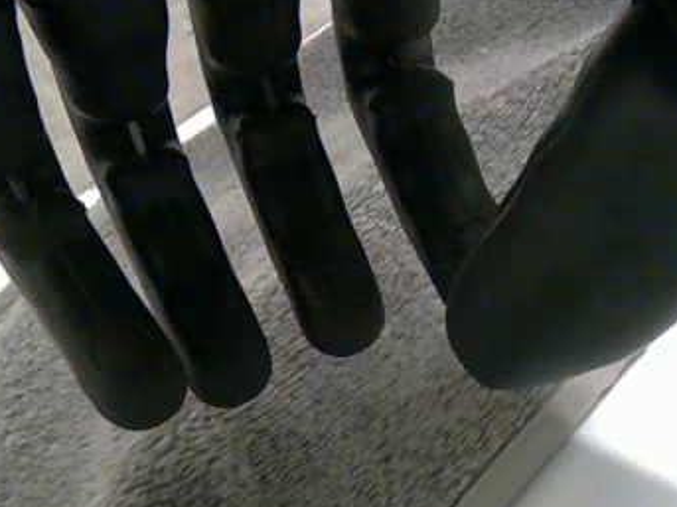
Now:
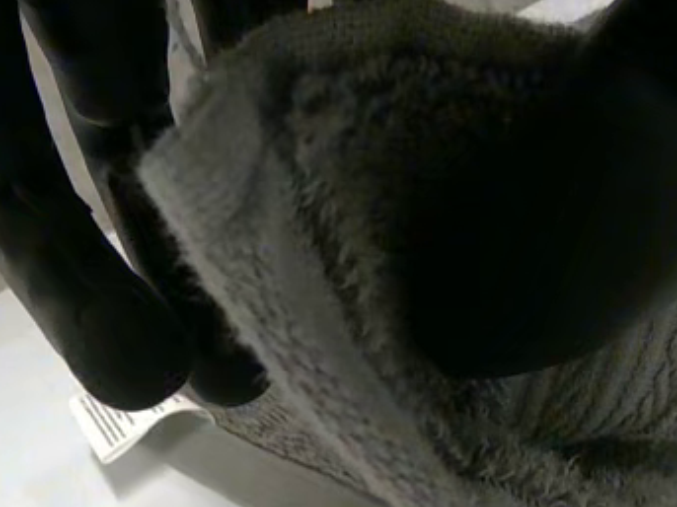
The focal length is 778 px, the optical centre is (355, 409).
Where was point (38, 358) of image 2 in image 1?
out of view
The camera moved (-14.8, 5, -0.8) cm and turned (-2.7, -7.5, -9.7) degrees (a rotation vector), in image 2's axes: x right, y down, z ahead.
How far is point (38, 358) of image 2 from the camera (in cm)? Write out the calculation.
Same point in image 1: out of view, so can't triangulate
Estimated depth ≈ 44.6 cm
